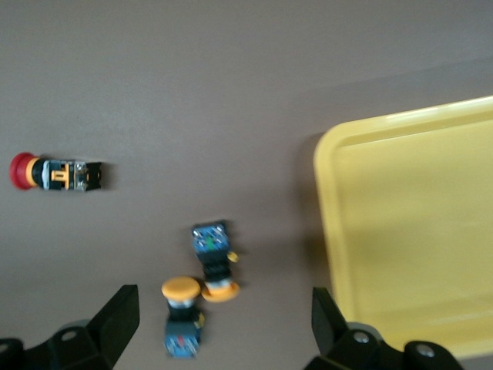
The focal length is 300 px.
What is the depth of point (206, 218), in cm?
32.6
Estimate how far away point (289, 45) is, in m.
0.306
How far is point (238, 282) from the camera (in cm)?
33.4
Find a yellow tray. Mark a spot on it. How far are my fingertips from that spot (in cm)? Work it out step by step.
Where the fingertips would meet: pixel (228, 294), depth: about 16.4 cm
Yellow tray: pixel (404, 179), depth: about 31.7 cm
Ahead = object depth - fingertip depth = 31.7 - 16.4 = 15.3 cm
Right of the fingertips: about 17.8 cm
Down from the fingertips: about -6.7 cm
Straight-line distance = sqrt(ahead^2 + right^2 + down^2) = sqrt(15.3^2 + 17.8^2 + (-6.7)^2) = 24.4 cm
